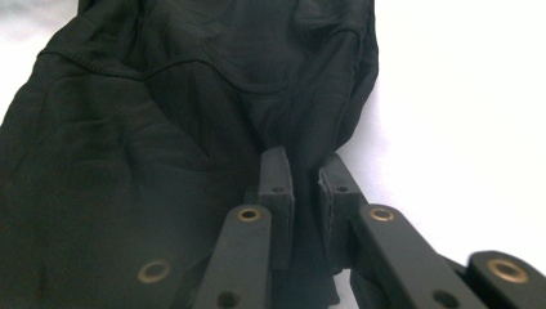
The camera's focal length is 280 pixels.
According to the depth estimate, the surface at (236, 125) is 155 millimetres from the camera.
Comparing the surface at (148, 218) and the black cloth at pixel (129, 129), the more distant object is the black cloth at pixel (129, 129).
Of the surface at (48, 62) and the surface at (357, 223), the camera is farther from the surface at (48, 62).
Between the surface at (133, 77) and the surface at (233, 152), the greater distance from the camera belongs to the surface at (133, 77).
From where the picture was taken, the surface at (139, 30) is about 206 millimetres away.
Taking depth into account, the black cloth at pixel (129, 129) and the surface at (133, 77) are 41 millimetres apart.
